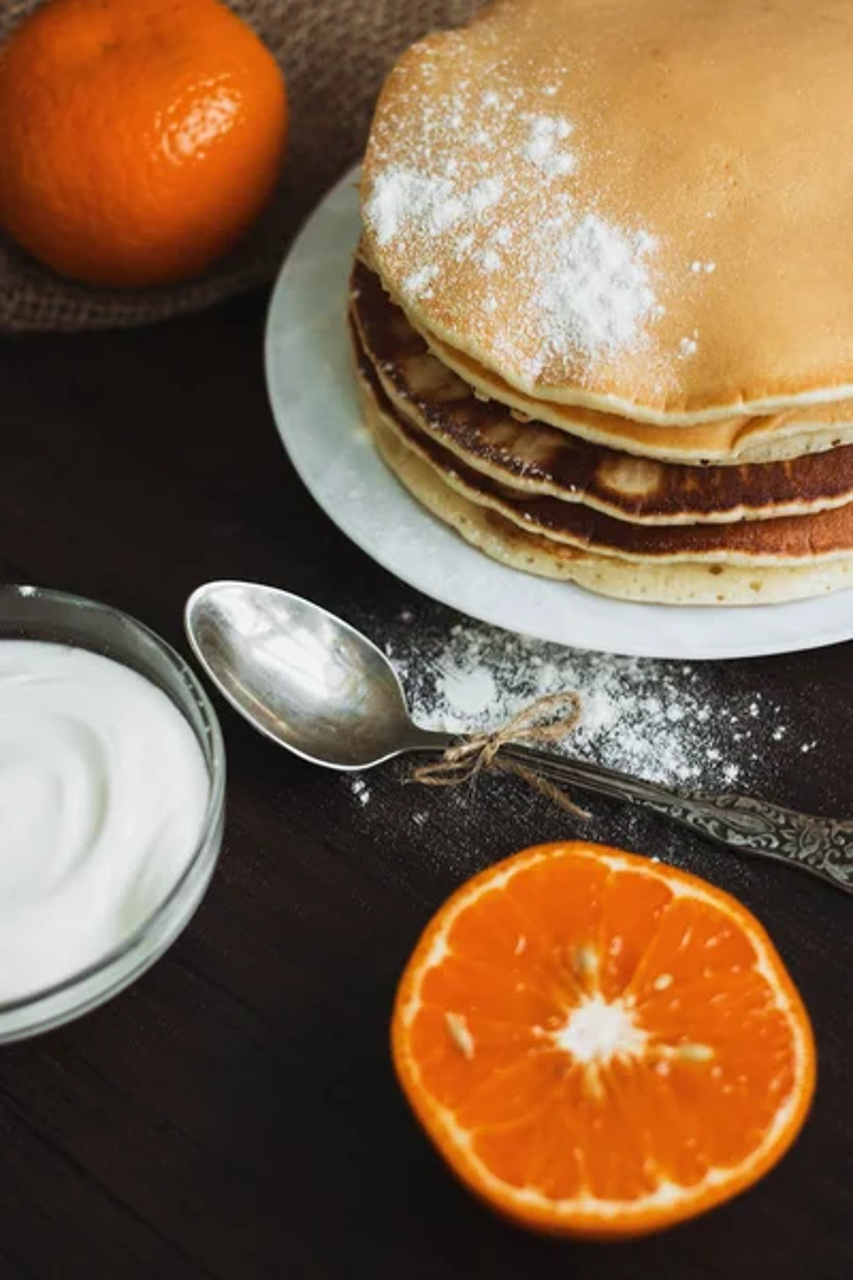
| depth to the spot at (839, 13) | 16 inches. |
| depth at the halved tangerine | 12 inches. |
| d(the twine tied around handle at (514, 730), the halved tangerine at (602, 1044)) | 3 inches. |
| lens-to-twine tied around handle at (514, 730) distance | 15 inches. |
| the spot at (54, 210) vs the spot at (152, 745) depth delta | 3 inches. |
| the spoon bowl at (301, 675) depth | 15 inches. |
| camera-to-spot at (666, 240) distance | 15 inches. |
